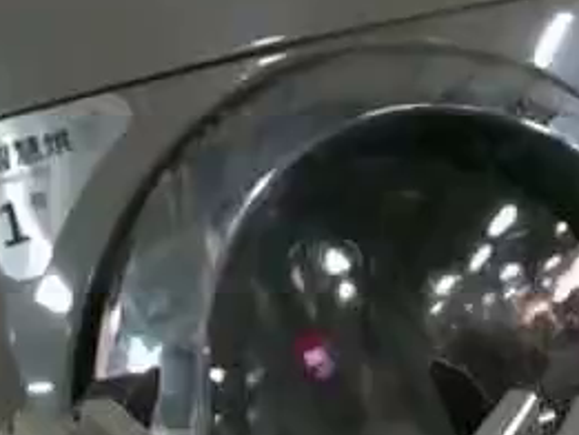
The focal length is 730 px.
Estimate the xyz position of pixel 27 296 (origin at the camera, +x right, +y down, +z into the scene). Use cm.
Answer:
(-17.7, 5.3, 48.7)

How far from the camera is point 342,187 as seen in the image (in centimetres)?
58.5

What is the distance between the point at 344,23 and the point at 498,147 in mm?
172

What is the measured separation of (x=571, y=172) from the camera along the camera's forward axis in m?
0.60

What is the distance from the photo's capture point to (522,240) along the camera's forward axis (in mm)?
621

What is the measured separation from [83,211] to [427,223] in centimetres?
27.8

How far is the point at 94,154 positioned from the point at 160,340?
0.473 ft

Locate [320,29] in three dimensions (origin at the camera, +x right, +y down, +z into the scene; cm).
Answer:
(2.7, -16.3, 63.6)

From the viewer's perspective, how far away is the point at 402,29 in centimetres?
66.1

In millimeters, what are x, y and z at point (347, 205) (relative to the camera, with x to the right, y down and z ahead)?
(46, -10, 591)

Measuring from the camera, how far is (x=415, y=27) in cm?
66.7

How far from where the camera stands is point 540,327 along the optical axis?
0.60 m

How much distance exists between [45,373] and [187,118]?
0.696 ft

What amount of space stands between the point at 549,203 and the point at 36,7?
1.469ft

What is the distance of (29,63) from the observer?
0.54m

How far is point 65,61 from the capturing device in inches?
21.72

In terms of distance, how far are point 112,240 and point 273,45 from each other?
0.726 feet

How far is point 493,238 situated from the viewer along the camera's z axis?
61.8 centimetres
